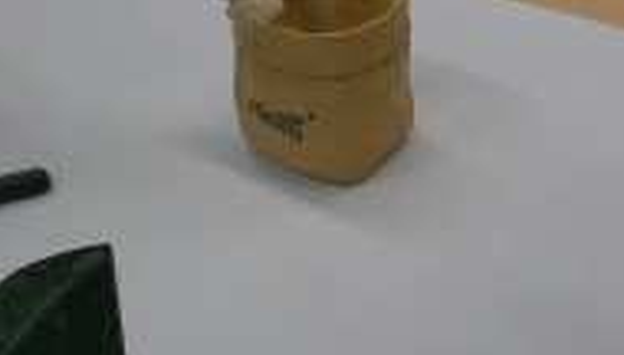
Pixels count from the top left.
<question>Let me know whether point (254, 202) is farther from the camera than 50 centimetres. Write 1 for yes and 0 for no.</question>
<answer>0</answer>
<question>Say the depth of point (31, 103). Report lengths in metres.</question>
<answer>0.417 metres</answer>
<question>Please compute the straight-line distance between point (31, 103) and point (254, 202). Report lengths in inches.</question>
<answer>6.5 inches</answer>
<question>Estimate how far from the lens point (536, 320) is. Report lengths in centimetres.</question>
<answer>25.7 centimetres</answer>
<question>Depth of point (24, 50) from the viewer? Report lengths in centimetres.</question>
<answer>47.1 centimetres</answer>
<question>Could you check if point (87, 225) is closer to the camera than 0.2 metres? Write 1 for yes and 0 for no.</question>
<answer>0</answer>
